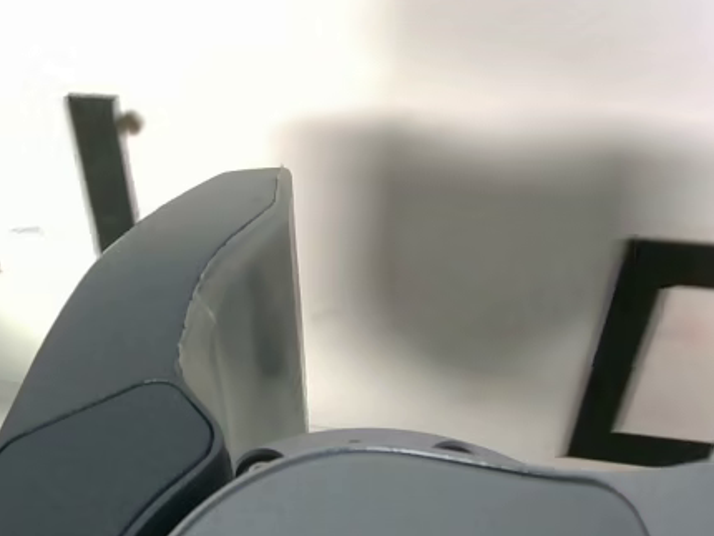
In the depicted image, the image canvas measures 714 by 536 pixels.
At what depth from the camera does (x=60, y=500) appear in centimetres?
6.2

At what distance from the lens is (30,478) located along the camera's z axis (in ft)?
0.209

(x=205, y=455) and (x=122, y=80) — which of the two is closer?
(x=205, y=455)

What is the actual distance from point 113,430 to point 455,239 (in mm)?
173

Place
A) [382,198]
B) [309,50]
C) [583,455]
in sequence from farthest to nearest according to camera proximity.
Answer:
[583,455] > [382,198] > [309,50]

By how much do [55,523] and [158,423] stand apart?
0.54 inches

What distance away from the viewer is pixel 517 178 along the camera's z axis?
0.214 m

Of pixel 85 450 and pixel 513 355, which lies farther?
pixel 513 355

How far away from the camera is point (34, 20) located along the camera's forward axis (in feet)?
0.650

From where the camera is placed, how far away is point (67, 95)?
21.2 centimetres

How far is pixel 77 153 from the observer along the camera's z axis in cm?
22.4

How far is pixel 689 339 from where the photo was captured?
0.242 m

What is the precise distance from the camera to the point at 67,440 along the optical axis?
0.067 metres

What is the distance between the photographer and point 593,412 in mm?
266

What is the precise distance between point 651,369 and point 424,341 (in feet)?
0.270

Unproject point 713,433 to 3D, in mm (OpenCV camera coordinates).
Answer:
(134, 63, 265)

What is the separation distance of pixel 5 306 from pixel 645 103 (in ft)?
0.842

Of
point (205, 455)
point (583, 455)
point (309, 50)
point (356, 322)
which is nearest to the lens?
point (205, 455)

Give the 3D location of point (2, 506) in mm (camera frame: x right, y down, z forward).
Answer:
(-35, 24, 61)

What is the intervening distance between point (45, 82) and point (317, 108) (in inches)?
3.75

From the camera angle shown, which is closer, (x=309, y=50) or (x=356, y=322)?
(x=309, y=50)

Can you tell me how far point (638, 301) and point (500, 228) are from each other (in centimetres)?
5.5

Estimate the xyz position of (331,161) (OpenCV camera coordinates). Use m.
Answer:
(-0.009, -0.036, 0.217)
